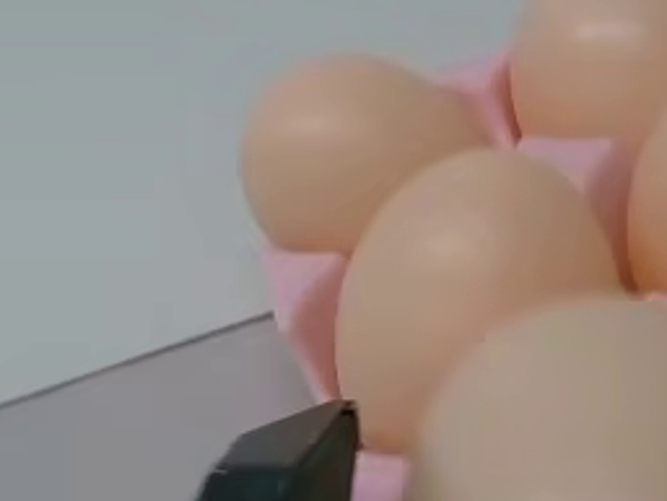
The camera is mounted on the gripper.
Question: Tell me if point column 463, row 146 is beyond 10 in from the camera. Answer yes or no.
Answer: No.

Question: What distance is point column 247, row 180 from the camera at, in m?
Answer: Around 0.177 m.

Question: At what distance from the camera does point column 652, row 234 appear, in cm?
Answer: That's 13.7 cm.

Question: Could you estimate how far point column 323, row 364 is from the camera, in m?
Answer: 0.148 m from the camera.

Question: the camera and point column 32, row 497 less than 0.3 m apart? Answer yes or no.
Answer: Yes.

